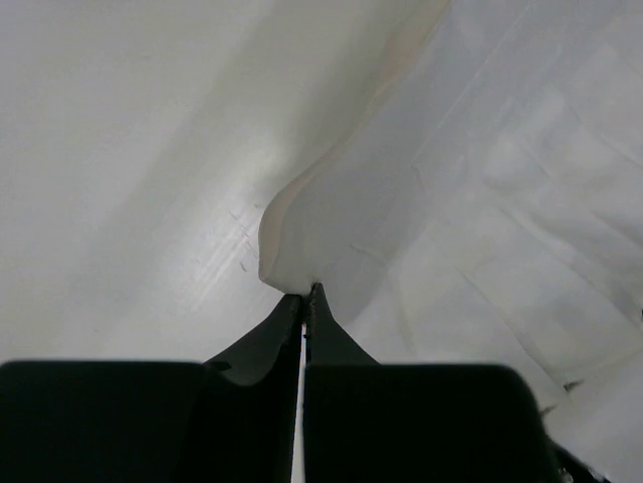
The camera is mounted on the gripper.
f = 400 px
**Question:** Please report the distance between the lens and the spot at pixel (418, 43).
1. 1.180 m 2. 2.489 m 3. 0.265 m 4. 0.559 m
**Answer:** 3. 0.265 m

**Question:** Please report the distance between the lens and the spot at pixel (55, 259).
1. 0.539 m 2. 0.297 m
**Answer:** 2. 0.297 m

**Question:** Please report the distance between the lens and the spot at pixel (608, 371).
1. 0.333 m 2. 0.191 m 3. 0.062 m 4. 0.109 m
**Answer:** 1. 0.333 m

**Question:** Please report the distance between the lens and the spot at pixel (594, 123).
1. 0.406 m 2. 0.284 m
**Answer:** 2. 0.284 m

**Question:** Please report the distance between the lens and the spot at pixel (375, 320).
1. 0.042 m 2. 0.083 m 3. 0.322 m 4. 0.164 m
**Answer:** 3. 0.322 m

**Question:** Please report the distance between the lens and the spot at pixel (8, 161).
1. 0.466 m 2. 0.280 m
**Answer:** 2. 0.280 m

